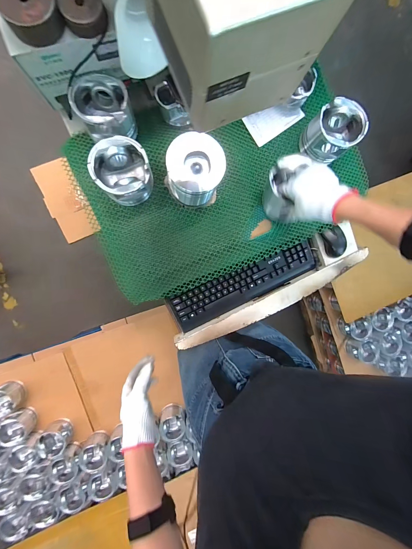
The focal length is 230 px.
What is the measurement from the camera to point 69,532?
100.4 cm

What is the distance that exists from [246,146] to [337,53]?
147.6cm

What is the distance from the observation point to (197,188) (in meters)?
0.47

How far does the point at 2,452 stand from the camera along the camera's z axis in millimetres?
941

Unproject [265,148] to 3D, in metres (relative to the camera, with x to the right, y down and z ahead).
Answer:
(0.150, -0.318, 0.591)

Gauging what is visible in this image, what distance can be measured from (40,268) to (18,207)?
1.125 feet

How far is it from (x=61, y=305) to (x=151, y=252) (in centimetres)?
127.3

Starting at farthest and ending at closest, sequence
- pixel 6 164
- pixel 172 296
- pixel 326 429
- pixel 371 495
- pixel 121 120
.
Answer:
1. pixel 6 164
2. pixel 172 296
3. pixel 121 120
4. pixel 326 429
5. pixel 371 495

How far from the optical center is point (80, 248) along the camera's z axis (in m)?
1.49

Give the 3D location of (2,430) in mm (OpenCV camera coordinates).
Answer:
(-814, 625, 935)

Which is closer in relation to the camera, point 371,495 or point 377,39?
point 371,495

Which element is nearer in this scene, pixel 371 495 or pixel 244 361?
pixel 371 495

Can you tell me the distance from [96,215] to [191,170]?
25.3cm

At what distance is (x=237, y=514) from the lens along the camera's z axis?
0.668 feet

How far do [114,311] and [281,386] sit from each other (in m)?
1.63

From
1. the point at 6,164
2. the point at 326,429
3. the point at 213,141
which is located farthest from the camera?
the point at 6,164

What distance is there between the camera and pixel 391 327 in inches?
43.94

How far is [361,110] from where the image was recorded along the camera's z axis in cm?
51.4

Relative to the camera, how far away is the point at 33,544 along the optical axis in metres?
0.95

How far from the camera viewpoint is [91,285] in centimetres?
160.6

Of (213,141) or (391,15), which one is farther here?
(391,15)

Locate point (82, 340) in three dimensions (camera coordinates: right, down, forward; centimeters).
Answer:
(-55.3, 29.4, 104.7)

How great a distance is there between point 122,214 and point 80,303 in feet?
4.20
